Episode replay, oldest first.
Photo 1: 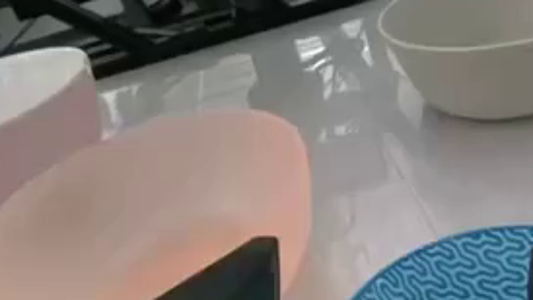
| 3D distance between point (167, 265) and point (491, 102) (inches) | 9.2 |
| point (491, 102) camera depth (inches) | 16.0 |
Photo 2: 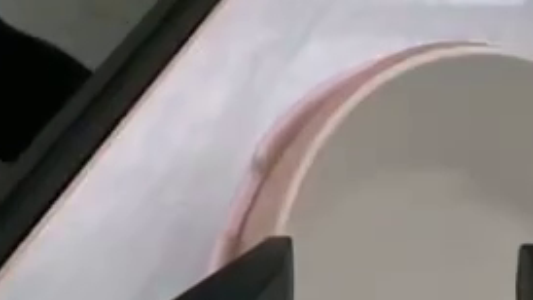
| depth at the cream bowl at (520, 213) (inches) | 9.2 |
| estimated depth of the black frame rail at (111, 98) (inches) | 10.4 |
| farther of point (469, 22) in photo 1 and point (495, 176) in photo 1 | point (469, 22) in photo 1 |
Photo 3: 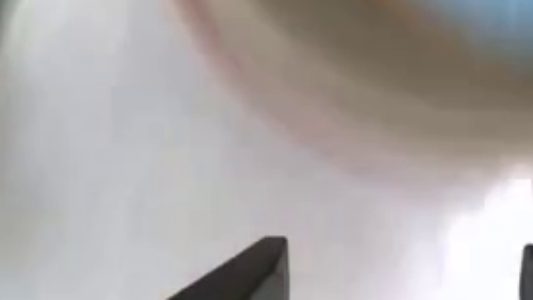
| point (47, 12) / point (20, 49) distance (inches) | 0.7 |
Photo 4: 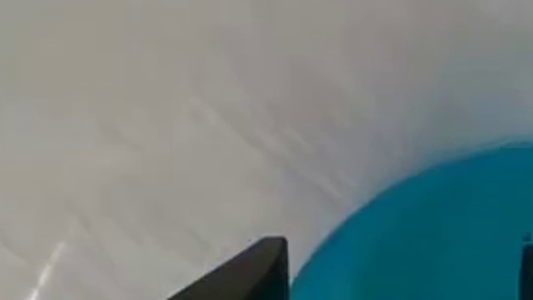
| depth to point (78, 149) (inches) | 6.5 |
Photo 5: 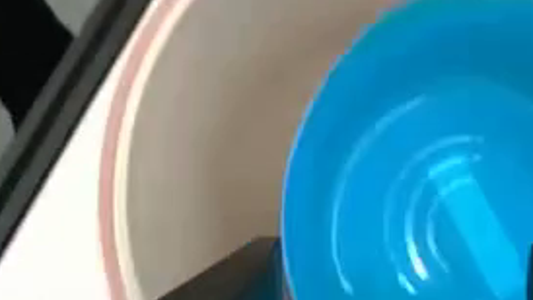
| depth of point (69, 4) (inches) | 44.6 |
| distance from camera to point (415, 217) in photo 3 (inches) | 9.2 |
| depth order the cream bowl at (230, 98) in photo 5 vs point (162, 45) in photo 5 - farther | cream bowl at (230, 98) in photo 5 |
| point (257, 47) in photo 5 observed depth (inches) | 7.1 |
